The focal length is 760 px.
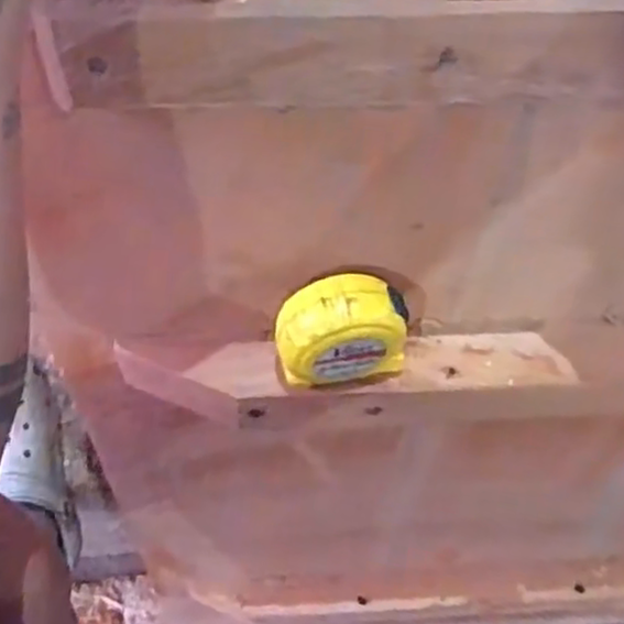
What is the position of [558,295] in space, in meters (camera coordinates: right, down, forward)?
(0.160, -0.010, 0.501)

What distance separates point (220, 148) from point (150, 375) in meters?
0.18

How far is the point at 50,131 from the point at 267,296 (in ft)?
0.55

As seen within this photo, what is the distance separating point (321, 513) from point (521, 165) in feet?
1.72

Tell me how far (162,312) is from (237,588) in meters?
0.55

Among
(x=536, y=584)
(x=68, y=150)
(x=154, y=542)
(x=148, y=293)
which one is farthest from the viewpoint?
(x=536, y=584)

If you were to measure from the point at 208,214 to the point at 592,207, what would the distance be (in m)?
0.21

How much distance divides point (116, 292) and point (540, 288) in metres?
0.27

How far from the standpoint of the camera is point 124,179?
384 millimetres

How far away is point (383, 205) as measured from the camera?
0.41m

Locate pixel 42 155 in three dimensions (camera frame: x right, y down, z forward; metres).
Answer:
(-0.127, -0.073, 0.359)

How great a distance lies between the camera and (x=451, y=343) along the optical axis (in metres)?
0.51

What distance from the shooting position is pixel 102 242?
0.42m

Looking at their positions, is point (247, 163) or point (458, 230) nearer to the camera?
point (247, 163)

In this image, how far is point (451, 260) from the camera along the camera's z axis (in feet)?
1.51

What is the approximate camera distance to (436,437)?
2.147ft

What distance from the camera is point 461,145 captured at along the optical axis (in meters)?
0.39

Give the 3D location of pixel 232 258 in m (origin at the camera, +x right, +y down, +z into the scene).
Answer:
(-0.046, -0.031, 0.436)

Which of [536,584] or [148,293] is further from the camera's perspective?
[536,584]

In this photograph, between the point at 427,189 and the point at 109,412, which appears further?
the point at 109,412

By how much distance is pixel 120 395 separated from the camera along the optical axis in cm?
54.5

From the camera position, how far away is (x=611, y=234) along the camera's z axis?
45.9 cm

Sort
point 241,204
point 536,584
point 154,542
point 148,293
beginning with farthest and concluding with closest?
point 536,584
point 154,542
point 148,293
point 241,204
